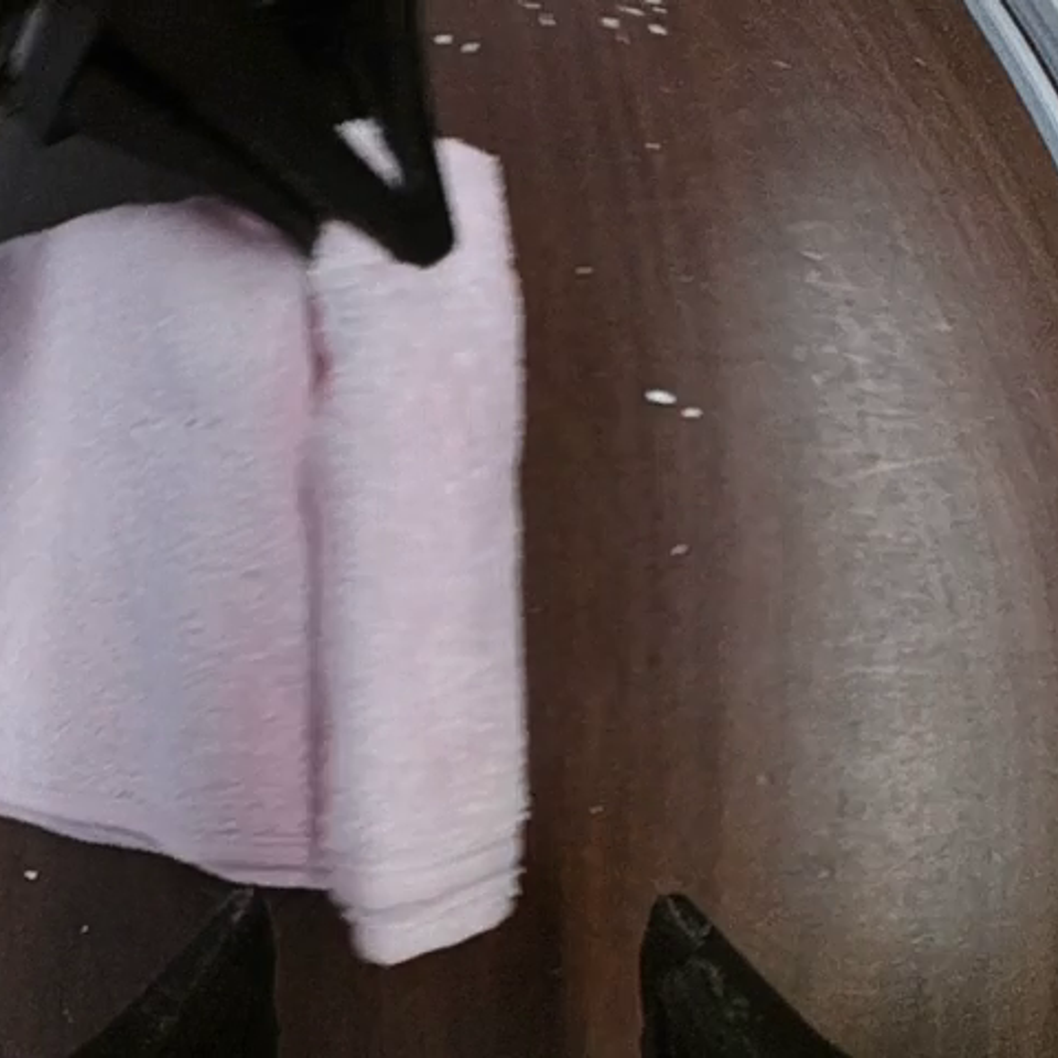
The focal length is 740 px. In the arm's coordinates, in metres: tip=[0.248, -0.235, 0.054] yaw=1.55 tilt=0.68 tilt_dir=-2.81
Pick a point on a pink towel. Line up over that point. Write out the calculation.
Pink towel: at (157, 494)
Where the gripper would land: (518, 868)
Error right in the image ≈ -0.082 m
Error up in the image ≈ 0.078 m
Image right, in the arm's axes = (cos(yaw), sin(yaw)) = (cos(1.55), sin(1.55)) = (0.021, 1.000)
Image up, in the arm's axes = (-sin(yaw), cos(yaw)) = (-1.000, 0.021)
Move = error right × image right + error up × image up = -0.082 × (0.021, 1.000) + 0.078 × (-1.000, 0.021) = (-0.080, -0.080) m
New position = tip + move = (0.248, -0.235) + (-0.080, -0.080) = (0.168, -0.315) m
Distance to move = √((-0.080)² + (-0.080)²) = 0.113 m
Lined up before the move (within 0.02 m)? 0.113 ≥ 0.02, so no
